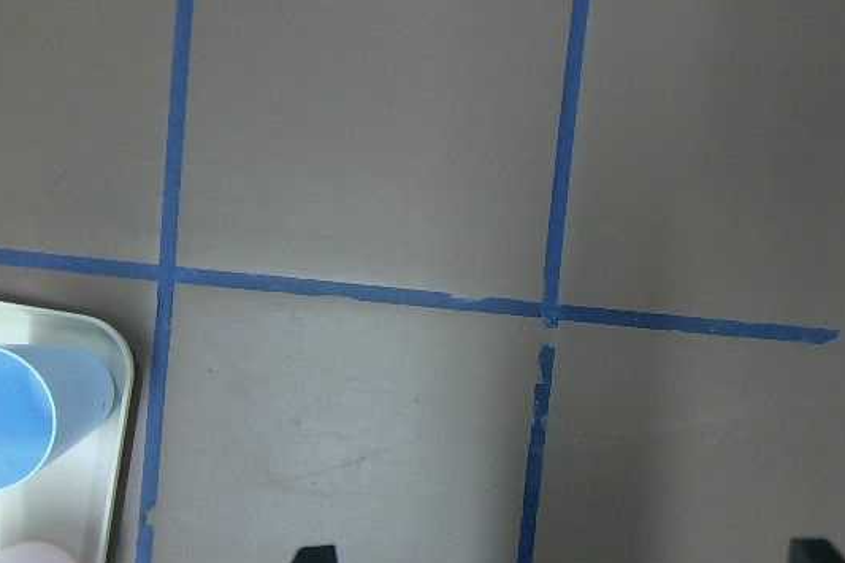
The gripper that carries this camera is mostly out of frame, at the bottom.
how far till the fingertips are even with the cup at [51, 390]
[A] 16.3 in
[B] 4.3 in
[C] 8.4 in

C

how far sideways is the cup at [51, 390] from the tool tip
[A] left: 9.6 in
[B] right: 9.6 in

A

